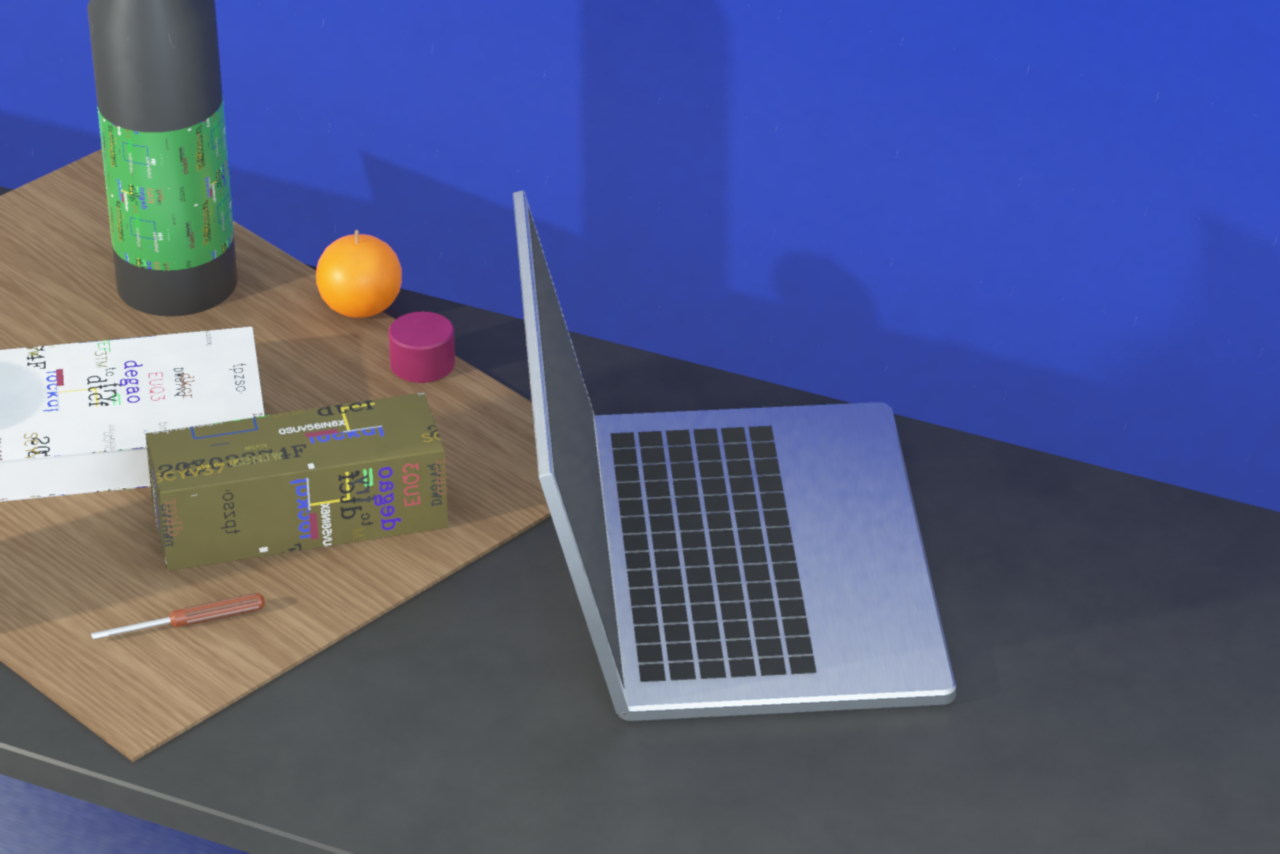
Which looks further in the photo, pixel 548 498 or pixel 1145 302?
pixel 1145 302

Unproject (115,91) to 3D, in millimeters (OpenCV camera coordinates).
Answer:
(-364, -233, 2489)

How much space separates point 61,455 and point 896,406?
758mm

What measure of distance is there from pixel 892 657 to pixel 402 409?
0.37 m

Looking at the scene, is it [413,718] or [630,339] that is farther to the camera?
[630,339]

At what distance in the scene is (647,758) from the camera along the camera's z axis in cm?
220.8

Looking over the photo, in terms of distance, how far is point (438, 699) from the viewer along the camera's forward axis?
2253mm

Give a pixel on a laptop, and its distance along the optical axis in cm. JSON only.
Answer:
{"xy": [732, 543], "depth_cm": 236.0}

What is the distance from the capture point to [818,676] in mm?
2252

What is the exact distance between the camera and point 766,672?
2254 millimetres

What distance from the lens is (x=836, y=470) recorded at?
95.51 inches

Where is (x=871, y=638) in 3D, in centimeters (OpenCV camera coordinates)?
(14.7, 13.4, 228.2)

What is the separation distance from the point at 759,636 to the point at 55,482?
19.53 inches

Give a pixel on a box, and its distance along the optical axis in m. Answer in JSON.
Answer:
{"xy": [297, 480], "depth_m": 2.336}

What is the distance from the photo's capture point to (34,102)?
308.2cm

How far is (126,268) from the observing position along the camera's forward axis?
258.2cm

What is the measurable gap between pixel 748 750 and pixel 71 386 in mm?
568

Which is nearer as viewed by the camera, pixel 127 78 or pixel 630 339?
pixel 127 78

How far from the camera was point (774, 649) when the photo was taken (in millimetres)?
2272
